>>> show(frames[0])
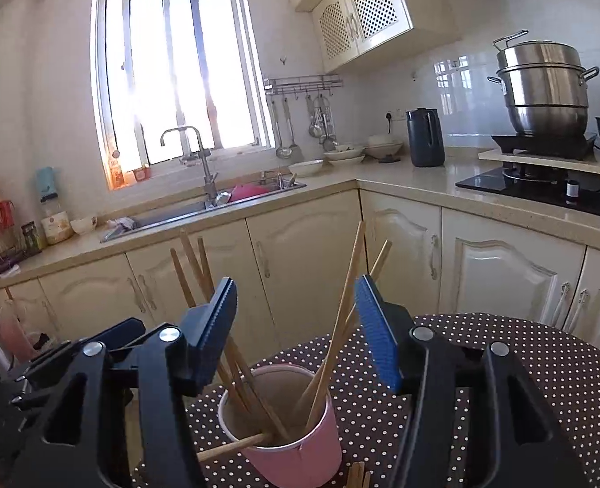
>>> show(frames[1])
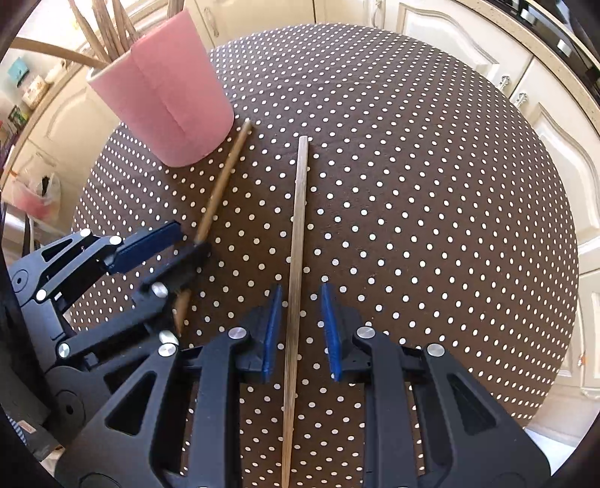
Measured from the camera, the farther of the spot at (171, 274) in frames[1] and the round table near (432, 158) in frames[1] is the round table near (432, 158) in frames[1].
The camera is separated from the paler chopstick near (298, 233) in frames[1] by 5 inches.
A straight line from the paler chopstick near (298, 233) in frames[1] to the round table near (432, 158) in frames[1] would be 4 inches long.
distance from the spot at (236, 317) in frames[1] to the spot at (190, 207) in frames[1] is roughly 3 inches
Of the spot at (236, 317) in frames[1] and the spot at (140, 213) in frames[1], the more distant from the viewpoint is the spot at (140, 213) in frames[1].
